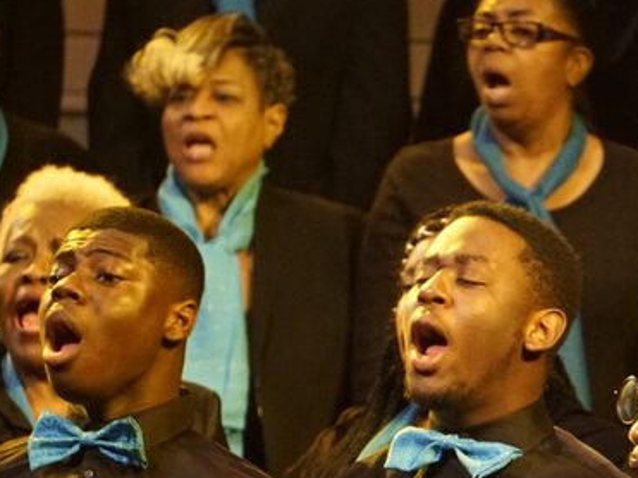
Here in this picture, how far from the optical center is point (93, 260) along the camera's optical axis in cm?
917

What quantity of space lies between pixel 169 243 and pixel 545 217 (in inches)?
83.2

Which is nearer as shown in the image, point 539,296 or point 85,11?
point 539,296

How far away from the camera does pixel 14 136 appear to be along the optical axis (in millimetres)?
12323

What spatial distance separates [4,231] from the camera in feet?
36.2

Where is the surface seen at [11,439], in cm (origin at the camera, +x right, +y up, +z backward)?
(-55, -36, -1023)

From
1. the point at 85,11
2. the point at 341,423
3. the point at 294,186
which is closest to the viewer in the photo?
the point at 341,423

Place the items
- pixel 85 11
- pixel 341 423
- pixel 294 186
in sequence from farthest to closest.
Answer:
1. pixel 85 11
2. pixel 294 186
3. pixel 341 423

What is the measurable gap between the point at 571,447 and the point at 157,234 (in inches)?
32.9

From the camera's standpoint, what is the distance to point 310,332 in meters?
11.7

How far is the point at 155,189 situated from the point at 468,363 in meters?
3.77

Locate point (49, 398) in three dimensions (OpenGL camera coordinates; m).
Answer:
(-0.50, -0.29, -10.56)

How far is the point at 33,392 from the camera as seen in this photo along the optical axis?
10595mm

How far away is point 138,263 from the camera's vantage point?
9.18 m

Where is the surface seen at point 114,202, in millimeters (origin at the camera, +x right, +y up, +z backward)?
(-398, 72, -11090)

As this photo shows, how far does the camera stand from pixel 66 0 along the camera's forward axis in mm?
15471

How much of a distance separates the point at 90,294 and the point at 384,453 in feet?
1.77

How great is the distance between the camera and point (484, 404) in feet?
29.3

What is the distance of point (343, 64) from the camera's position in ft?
41.4

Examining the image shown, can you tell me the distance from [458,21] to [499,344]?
3196mm

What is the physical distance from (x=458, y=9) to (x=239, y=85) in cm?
75

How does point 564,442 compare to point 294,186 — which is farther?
point 294,186
